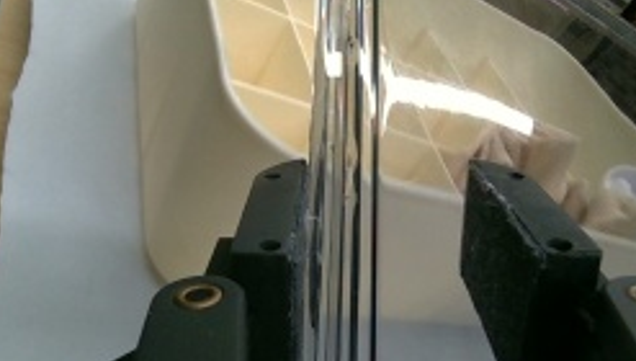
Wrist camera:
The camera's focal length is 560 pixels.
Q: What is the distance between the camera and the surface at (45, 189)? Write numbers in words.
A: Seven inches
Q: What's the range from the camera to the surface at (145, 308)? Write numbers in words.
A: Seven inches
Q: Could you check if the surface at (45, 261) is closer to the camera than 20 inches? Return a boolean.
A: True
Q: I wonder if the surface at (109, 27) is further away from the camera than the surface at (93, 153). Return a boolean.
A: True
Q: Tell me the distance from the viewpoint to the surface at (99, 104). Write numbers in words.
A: Nine inches
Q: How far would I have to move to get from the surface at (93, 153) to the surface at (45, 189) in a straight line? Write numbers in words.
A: One inch
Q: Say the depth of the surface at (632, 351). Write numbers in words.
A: Two inches
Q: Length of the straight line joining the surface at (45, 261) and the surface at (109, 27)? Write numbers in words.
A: Five inches
